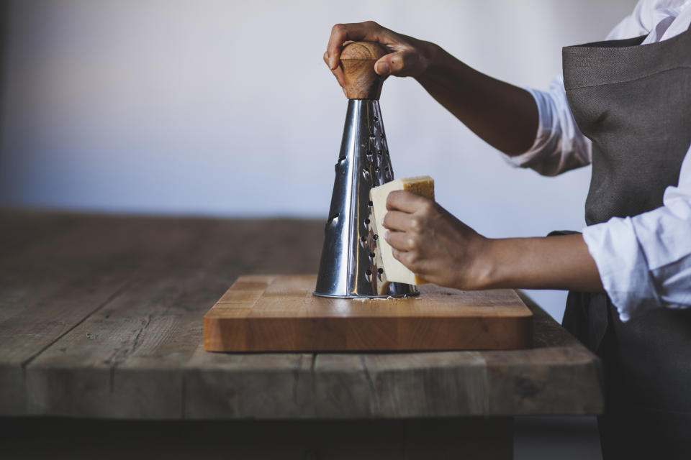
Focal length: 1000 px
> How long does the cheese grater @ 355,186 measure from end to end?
11.4 in
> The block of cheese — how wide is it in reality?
2.5 in
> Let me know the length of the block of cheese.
4.2 in
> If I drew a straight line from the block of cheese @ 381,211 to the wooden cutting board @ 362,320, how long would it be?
4.8 in
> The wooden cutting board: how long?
12.5 in
